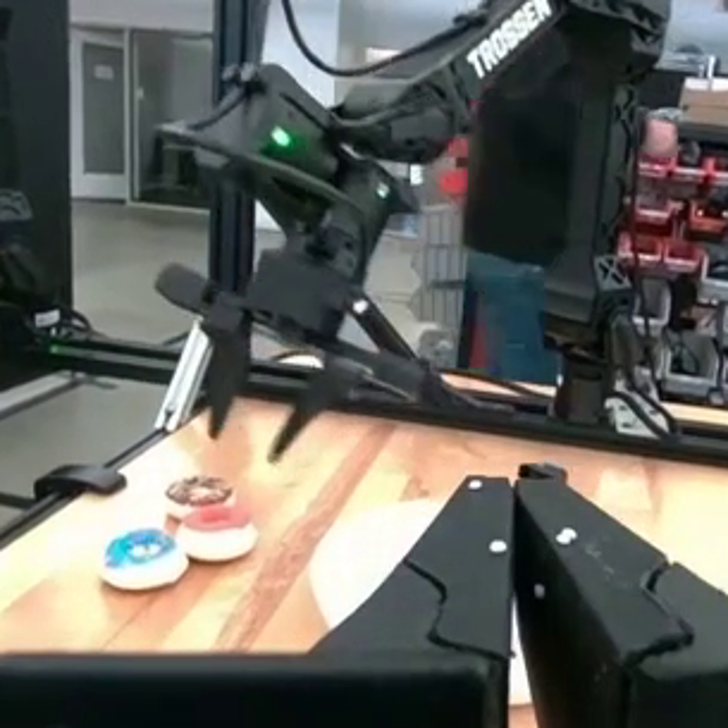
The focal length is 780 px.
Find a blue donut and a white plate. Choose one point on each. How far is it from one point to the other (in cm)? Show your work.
Blue donut: pixel (146, 545), depth ≈ 46.4 cm
White plate: pixel (368, 540), depth ≈ 50.9 cm
Offset across the image ≈ 13.0 cm
Depth offset = 50.9 − 46.4 = 4.5 cm
Total distance = √(offset across the image² + depth offset²) = √(13.0² + 4.5²) = 13.8 cm
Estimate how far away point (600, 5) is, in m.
0.602
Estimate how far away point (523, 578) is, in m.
0.089
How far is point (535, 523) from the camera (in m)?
0.086
